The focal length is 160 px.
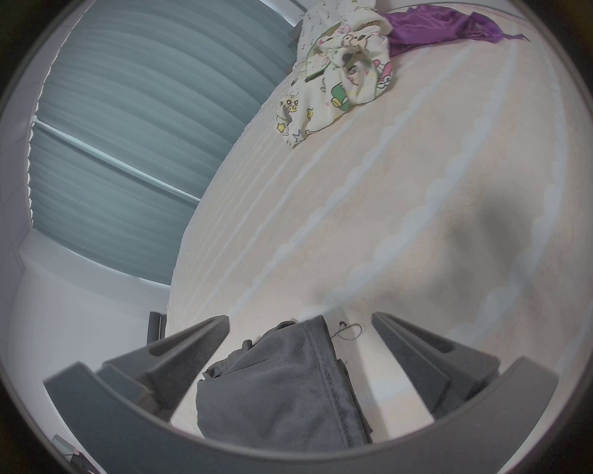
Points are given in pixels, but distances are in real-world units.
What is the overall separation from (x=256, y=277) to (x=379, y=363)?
0.17 metres

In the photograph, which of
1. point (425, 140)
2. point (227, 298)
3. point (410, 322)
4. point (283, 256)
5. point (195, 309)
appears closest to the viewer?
point (410, 322)

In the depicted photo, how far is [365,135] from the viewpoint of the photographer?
15.5 centimetres

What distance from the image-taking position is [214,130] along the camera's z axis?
109.8 centimetres

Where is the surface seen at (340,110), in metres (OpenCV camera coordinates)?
(0.065, -0.186, 0.193)

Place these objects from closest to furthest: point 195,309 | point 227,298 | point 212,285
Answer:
point 227,298, point 212,285, point 195,309

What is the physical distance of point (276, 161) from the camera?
0.30 m

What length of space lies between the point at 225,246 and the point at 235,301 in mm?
146

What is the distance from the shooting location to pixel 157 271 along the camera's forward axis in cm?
175.1

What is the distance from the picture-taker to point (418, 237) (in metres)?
0.09

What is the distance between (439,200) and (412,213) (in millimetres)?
22

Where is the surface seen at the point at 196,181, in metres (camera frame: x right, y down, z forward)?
(-0.936, -0.525, 1.310)

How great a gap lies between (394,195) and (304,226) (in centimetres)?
9.6

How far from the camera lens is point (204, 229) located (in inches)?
23.32

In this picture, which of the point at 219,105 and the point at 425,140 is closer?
the point at 425,140

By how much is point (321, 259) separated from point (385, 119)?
17.1 centimetres

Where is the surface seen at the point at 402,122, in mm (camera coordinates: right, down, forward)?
(109, -117, 123)

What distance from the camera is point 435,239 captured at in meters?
0.08

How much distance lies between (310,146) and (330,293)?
213 mm

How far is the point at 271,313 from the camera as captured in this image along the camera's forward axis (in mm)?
166

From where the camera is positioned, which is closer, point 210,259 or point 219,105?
point 210,259

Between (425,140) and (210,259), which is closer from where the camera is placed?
(425,140)

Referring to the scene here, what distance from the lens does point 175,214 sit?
143.4 cm
